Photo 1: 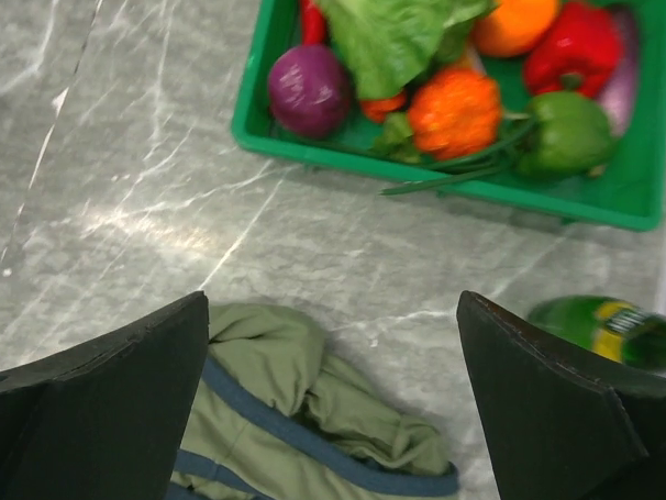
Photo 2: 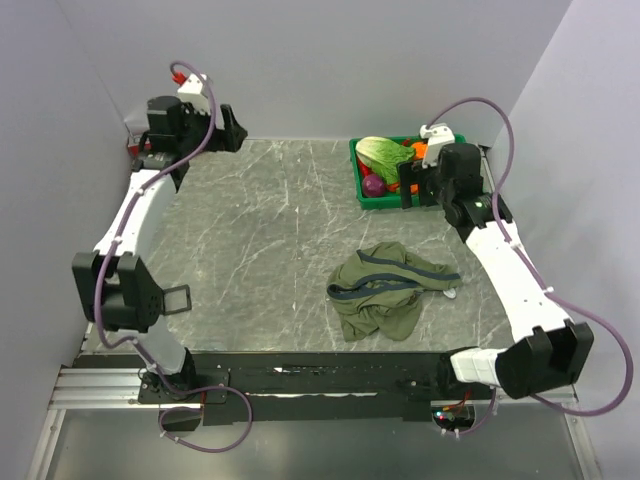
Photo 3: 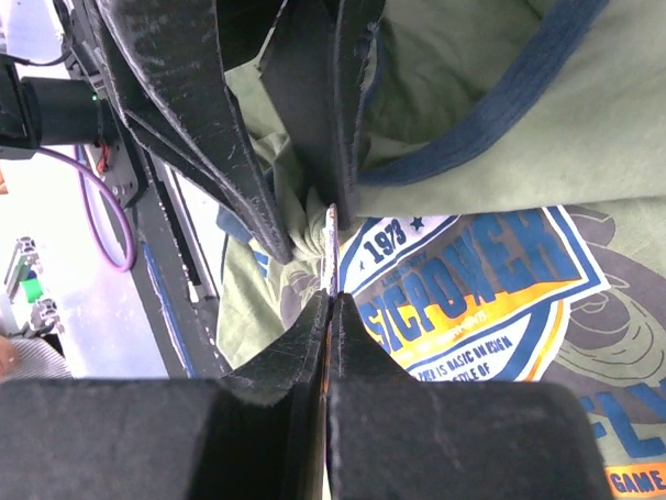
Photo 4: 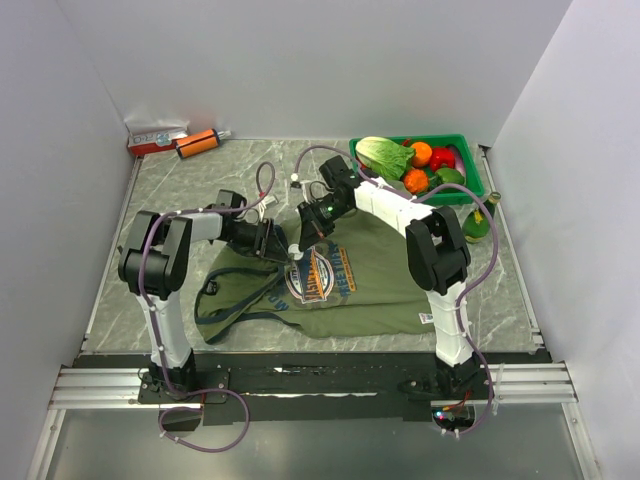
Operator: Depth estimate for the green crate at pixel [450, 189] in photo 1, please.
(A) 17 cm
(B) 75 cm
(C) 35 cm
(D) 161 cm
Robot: (C)
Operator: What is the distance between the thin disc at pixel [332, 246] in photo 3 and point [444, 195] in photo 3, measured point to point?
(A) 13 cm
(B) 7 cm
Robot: (B)
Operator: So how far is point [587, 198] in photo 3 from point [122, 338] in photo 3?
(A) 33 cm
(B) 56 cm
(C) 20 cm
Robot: (B)
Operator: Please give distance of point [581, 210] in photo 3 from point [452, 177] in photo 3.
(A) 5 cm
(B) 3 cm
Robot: (A)
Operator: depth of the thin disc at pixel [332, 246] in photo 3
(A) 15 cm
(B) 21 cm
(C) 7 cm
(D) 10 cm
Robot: (A)
